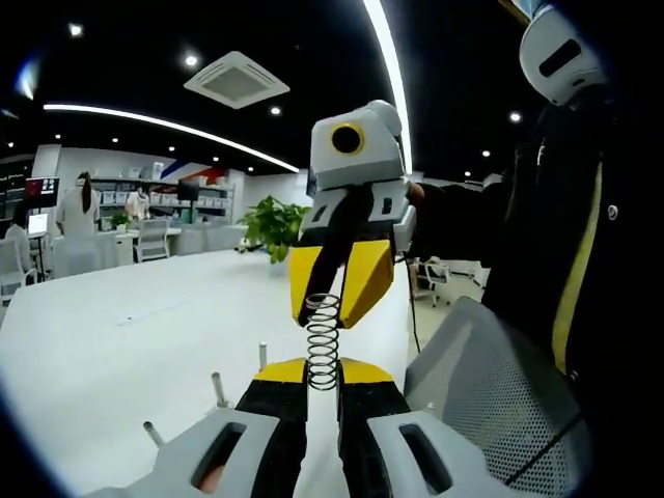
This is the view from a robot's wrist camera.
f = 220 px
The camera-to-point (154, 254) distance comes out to 2.32 meters.
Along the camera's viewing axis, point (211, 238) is 1.79 meters out.
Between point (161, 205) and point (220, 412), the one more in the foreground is point (220, 412).
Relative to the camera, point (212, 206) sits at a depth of 5.67 meters.
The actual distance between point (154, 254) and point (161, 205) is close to 2.55 meters.
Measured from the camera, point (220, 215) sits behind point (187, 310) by 5.44 meters.
